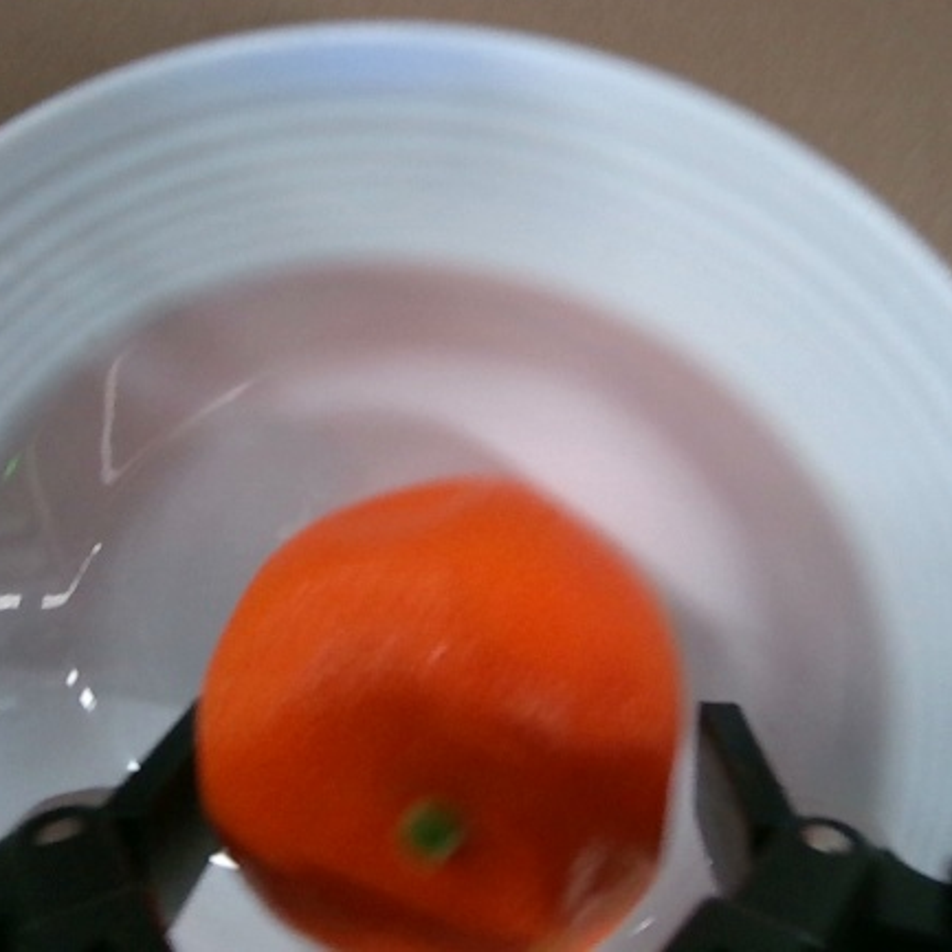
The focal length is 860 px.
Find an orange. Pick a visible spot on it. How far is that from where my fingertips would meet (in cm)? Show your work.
Where the fingertips would meet: at (470, 755), depth: about 16.4 cm
Orange: at (440, 700), depth: about 10.7 cm
Ahead = object depth - fingertip depth = 10.7 - 16.4 = -5.7 cm
Right of the fingertips: about 0.0 cm
Down from the fingertips: about -2.9 cm
Straight-line distance = sqrt(ahead^2 + right^2 + down^2) = sqrt((-5.7)^2 + 0.0^2 + (-2.9)^2) = 6.4 cm
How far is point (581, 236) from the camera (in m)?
0.129
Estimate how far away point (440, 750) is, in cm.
10.7
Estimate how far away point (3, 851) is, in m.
0.104
